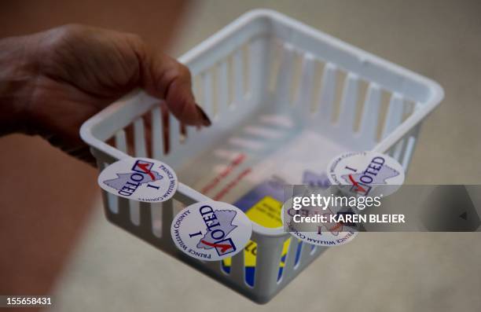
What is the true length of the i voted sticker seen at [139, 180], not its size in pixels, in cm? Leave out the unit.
4.6
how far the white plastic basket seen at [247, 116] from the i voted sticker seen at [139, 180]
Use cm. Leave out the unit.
20.6
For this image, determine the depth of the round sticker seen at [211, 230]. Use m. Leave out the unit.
0.656
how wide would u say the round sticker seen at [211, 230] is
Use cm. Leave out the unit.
4.6
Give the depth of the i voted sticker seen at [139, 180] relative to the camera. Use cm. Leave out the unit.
67.6
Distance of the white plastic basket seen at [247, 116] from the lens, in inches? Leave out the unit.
34.1
